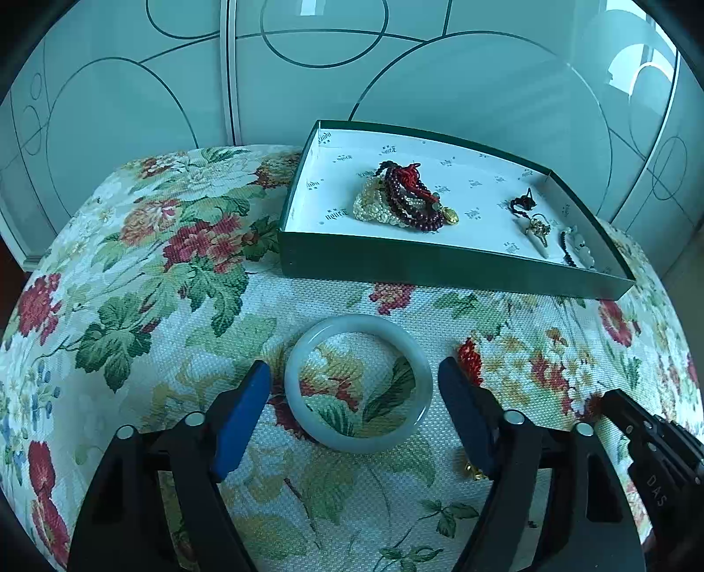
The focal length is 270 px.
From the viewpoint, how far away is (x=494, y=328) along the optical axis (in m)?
0.154

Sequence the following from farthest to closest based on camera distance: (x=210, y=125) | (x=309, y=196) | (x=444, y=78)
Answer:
(x=210, y=125)
(x=444, y=78)
(x=309, y=196)

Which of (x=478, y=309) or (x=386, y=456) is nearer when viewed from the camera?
(x=386, y=456)

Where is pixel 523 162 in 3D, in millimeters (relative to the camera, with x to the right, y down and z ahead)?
(231, -180, 283)

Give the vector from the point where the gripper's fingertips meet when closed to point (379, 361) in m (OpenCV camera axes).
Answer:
(0.013, -0.001, 0.004)

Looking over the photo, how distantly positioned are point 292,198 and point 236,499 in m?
0.171

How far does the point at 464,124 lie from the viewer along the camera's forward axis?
289 millimetres

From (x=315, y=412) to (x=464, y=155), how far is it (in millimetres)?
326

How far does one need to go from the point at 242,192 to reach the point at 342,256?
13.9cm

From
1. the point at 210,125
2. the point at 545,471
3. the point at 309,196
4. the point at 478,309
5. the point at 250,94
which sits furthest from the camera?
the point at 210,125

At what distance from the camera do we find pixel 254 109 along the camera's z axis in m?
0.281

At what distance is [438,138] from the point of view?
275mm

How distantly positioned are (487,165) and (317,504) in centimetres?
37.9

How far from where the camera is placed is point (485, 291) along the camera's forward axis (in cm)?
17.2

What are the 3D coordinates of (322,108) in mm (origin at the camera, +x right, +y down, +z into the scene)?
(-42, -240, 287)

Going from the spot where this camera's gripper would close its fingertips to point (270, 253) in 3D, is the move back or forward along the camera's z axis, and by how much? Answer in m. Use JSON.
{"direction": "forward", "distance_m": 0.042}

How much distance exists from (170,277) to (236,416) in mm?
127

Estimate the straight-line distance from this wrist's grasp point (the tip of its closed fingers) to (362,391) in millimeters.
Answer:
14

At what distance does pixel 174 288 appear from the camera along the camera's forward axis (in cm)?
14.6

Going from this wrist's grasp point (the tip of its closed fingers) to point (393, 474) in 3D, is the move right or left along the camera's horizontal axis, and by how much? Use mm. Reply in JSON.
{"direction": "right", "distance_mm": 17}

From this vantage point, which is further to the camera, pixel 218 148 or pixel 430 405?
pixel 218 148

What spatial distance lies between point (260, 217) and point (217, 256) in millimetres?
49

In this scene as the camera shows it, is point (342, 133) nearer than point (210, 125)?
Yes

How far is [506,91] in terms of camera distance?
0.238 meters

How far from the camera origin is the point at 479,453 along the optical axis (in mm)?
65

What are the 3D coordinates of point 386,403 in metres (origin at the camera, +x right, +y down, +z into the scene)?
(0.015, 0.052, 0.121)

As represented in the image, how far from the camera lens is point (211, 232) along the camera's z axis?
0.181 meters
